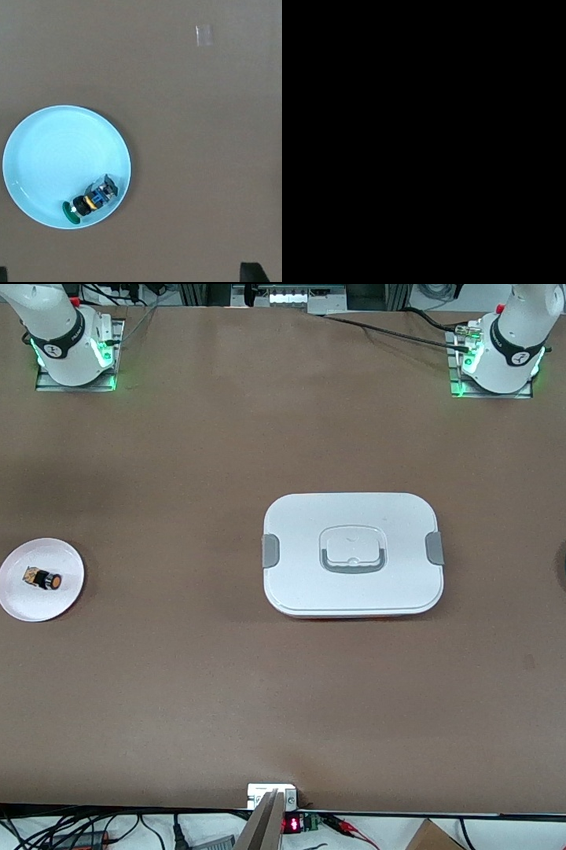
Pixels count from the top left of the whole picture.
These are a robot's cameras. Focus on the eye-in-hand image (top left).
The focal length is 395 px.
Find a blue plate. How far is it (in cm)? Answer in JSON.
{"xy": [52, 160], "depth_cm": 58.1}
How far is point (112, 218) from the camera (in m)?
0.597
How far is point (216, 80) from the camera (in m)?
0.565
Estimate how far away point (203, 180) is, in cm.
58.9
